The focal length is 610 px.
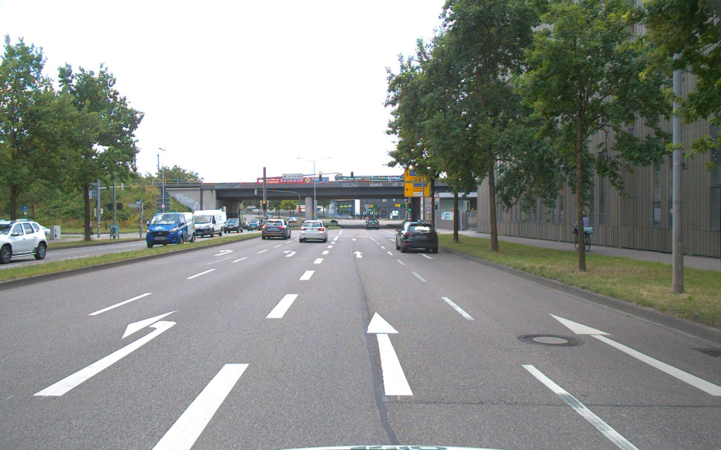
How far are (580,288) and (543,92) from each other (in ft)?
18.8

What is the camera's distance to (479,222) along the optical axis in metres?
60.9

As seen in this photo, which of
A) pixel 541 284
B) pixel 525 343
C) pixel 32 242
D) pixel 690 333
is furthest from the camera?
pixel 32 242

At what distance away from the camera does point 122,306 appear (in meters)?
10.6

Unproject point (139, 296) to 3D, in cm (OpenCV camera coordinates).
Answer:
(-439, 140, 1174)

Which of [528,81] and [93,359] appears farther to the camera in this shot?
[528,81]

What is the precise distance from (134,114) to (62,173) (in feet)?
25.1

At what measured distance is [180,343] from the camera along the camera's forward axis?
292 inches

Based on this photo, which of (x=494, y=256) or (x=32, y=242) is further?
(x=32, y=242)

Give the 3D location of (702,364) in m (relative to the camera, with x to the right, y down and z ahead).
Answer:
(3.67, 1.49, 6.63)

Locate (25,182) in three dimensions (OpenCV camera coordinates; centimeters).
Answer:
(-1949, -210, 3463)

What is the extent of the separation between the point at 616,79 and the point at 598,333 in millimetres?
9602

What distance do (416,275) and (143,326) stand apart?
9.55 metres

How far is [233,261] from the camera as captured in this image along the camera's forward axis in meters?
21.5

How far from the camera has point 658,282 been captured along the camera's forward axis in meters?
13.3

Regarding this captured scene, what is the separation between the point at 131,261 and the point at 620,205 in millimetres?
22201

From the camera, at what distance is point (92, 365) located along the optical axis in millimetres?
6362

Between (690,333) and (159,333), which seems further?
(690,333)

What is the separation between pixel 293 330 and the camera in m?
8.39

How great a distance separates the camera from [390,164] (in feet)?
146

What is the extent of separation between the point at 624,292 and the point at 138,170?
41973 mm

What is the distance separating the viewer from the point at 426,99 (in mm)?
24880

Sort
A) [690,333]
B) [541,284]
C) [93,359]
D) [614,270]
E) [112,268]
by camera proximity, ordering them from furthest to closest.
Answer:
1. [112,268]
2. [614,270]
3. [541,284]
4. [690,333]
5. [93,359]
